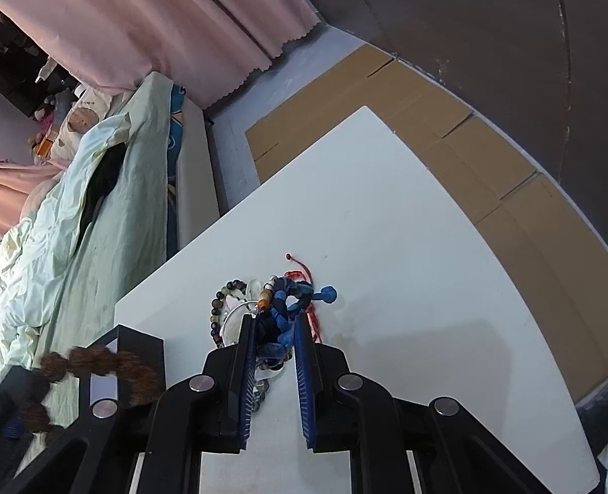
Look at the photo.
1. Looking at this photo, is the spot at (442, 110) farther from the camera than the spot at (93, 271)? Write 1 for yes and 0 for no.
1
2. Pick the farther one: the spot at (167, 412) or the spot at (229, 332). Tell me briefly.
The spot at (229, 332) is further away.
3. How far is the spot at (528, 160) located from the spot at (167, 412)? Tell me briefly.
About 0.829 metres, straight-line.
4. I want to know how far the spot at (93, 271) is from the spot at (244, 34). Tell me briefly.
That's roughly 1.306 metres.
5. Is the spot at (465, 87) or the spot at (528, 160) the nearer one? Tell me briefly.
That's the spot at (528, 160).
6. How far would I have to move to get from the spot at (229, 332) to the spot at (465, 87) in a straight line? Tell me briefly.
It comes to 0.840 metres.
7. What's the camera's distance to the spot at (244, 34)? Tell me briefly.
I'd estimate 1.265 metres.
